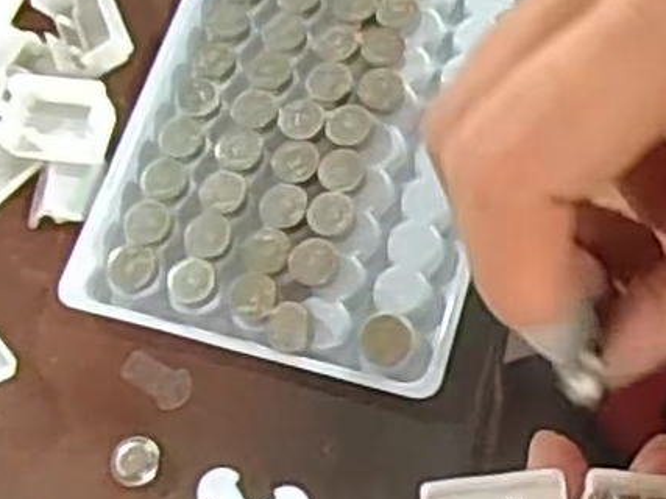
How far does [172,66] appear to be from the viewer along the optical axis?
0.291 metres

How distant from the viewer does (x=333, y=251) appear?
0.259m

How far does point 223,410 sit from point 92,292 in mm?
44

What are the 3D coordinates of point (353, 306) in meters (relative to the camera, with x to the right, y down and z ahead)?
(0.005, 0.013, 0.258)

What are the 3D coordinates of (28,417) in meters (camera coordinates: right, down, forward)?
(-0.071, 0.039, 0.264)

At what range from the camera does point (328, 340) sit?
0.837ft

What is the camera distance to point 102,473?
25.6 cm

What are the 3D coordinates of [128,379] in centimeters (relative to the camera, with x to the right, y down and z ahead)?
(-4.8, 3.0, 26.3)

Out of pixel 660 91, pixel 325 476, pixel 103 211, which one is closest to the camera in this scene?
pixel 660 91

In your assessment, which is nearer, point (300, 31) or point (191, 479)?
point (191, 479)

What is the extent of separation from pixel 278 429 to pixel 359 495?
0.024 meters

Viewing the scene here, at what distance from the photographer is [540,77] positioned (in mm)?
161

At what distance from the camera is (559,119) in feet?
0.516

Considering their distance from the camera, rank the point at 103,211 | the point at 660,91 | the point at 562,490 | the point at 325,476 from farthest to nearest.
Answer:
the point at 103,211, the point at 325,476, the point at 562,490, the point at 660,91

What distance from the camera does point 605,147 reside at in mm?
158

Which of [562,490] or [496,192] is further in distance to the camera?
[562,490]

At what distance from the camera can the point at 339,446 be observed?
0.816ft

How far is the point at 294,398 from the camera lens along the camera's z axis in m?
0.255

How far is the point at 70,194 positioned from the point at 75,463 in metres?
0.066

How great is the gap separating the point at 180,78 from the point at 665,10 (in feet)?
0.532

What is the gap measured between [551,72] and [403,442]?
11.1 cm

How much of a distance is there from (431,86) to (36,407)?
0.404 feet

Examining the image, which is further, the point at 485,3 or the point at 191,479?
the point at 485,3
